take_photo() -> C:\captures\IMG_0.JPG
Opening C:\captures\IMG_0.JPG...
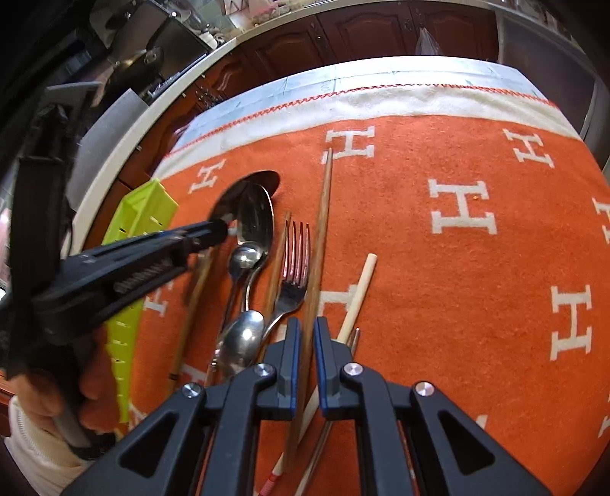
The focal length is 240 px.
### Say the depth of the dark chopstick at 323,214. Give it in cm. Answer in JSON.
{"result_cm": 16.0}

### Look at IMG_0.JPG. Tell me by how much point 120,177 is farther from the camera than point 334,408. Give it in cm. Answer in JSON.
{"result_cm": 29.7}

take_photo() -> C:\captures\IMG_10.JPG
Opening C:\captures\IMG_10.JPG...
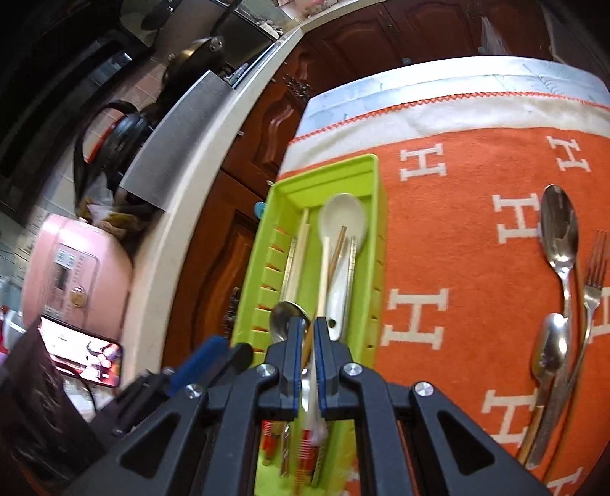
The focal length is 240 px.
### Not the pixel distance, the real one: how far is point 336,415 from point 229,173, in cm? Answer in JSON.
{"result_cm": 40.3}

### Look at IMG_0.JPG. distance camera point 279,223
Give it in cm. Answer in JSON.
{"result_cm": 17.5}

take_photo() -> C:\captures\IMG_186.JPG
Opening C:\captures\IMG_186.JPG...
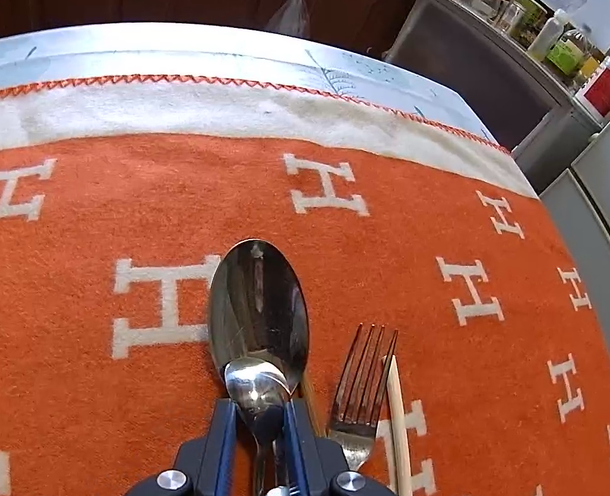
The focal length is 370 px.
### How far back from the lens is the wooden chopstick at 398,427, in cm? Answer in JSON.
{"result_cm": 13.9}

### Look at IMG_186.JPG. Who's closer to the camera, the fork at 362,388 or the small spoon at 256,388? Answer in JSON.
{"result": "small spoon"}

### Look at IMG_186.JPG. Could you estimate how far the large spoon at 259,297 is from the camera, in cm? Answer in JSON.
{"result_cm": 12.9}

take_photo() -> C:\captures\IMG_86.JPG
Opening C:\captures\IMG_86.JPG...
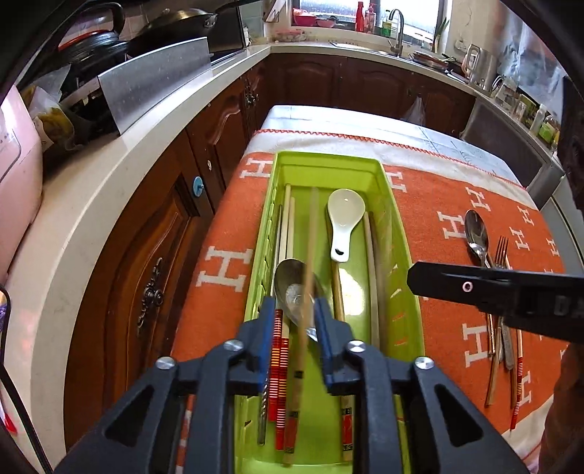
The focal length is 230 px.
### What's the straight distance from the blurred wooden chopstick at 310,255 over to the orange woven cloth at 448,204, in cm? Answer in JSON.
{"result_cm": 22.5}

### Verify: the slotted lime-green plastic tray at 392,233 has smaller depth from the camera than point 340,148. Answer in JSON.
{"result": true}

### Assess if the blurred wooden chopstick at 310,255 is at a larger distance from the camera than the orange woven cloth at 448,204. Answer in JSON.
{"result": false}

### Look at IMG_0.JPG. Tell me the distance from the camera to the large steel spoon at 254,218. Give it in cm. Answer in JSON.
{"result_cm": 16.6}

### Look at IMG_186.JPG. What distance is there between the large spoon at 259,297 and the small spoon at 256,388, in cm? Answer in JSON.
{"result_cm": 3.2}

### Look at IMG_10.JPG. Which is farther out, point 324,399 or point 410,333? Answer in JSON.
{"result": "point 410,333"}

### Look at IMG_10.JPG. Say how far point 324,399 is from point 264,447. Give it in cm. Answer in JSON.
{"result_cm": 17.4}

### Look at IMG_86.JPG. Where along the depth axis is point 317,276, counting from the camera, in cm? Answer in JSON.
{"result_cm": 19.7}

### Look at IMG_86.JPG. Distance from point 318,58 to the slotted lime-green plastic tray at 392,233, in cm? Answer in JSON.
{"result_cm": 100.5}

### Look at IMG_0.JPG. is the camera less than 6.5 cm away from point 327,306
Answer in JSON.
{"result": false}

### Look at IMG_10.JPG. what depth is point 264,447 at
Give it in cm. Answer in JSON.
{"result_cm": 17.2}

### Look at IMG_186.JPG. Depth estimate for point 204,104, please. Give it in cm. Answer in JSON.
{"result_cm": 22.4}

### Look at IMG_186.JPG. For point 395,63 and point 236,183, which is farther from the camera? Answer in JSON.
{"result": "point 395,63"}

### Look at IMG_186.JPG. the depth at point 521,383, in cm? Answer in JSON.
{"result_cm": 18.6}

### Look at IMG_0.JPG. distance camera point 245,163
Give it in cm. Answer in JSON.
{"result_cm": 23.0}

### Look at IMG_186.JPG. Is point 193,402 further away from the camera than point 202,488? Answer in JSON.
{"result": true}

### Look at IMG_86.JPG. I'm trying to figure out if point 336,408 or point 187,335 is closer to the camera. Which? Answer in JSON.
{"result": "point 336,408"}

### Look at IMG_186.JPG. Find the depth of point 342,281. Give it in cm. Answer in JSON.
{"result_cm": 17.5}

